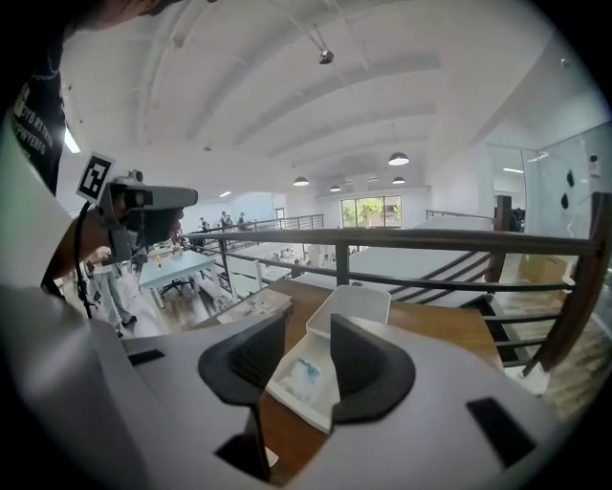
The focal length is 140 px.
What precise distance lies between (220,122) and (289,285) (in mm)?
4501

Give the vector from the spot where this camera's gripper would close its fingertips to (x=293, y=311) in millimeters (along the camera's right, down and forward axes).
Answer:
(-53, 232, 464)

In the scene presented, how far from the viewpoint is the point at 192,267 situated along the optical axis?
4.089 feet

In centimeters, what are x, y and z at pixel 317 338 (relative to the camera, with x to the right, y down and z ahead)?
(2.9, 26.3, 35.8)

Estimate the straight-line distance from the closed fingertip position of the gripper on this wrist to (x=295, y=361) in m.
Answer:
0.321

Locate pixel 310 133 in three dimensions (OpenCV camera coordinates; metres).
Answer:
(0.092, -3.587, 4.054)

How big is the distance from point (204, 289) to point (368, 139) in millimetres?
6245

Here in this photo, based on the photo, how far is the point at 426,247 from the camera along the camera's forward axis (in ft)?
1.563

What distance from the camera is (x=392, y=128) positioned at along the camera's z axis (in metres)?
3.380

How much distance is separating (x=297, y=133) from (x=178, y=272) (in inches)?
191.76

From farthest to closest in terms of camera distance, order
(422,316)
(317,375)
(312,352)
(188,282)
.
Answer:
(188,282) > (422,316) > (312,352) > (317,375)

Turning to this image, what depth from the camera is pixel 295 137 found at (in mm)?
4215

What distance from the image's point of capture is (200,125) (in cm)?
249.4

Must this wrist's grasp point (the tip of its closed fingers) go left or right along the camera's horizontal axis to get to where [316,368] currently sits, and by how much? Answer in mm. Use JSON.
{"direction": "right", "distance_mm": 30}

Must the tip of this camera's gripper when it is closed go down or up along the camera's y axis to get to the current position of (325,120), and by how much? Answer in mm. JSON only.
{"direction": "up", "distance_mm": 3578}

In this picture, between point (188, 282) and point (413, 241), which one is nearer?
point (413, 241)

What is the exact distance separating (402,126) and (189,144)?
21.036 feet

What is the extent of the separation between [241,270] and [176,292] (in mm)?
2532

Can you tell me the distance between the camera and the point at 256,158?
510.3 centimetres

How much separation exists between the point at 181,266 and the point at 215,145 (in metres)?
4.588

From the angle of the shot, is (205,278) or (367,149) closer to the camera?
(205,278)

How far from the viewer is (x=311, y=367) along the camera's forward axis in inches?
11.45

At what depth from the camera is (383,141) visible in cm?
412.3

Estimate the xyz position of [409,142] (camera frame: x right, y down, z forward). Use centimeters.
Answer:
(348.1, -345.1, 370.9)

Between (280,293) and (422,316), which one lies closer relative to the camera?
(422,316)

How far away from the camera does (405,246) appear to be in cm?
52.4

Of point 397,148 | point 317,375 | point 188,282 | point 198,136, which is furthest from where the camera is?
point 397,148
